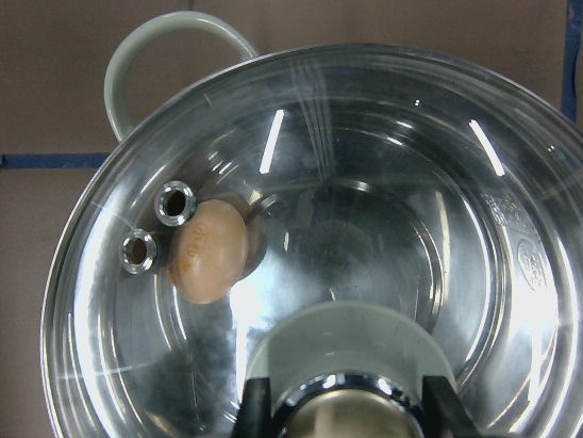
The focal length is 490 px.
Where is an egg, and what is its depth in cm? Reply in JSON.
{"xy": [211, 244], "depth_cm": 25.7}
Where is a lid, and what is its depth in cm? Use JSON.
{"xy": [411, 236], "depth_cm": 29.4}
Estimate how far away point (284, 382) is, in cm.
14.8
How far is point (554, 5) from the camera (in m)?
0.308
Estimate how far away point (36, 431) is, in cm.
36.3
